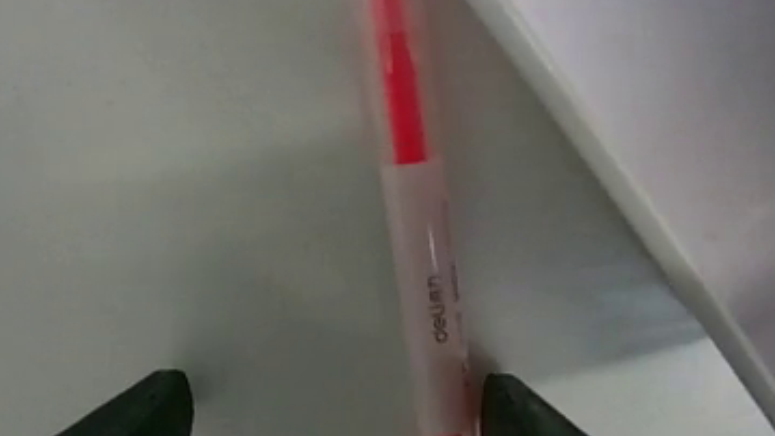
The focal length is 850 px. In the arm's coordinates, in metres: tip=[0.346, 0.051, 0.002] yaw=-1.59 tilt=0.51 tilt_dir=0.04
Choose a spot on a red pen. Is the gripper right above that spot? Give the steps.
Red pen: at (413, 171)
Spot straight below the gripper: (331, 384)
Offset right in the picture: about 0.014 m
Offset up in the picture: about 0.039 m
Picture right, in the arm's axes = (cos(yaw), sin(yaw)) = (cos(-1.59), sin(-1.59)) = (-0.019, -1.000)
Picture up, in the arm's axes = (-sin(yaw), cos(yaw)) = (1.000, -0.019)
Move = offset right * picture right + offset up * picture up = 0.014 * (-0.019, -1.000) + 0.039 * (1.000, -0.019) = (0.039, -0.015) m
New position = tip + move = (0.346, 0.051) + (0.039, -0.015) = (0.385, 0.036) m
Length of the move = sqrt(0.039^2 + (-0.015)^2) = 0.042 m
Lined up (within 0.02 m)? 0.042 >= 0.02, so no
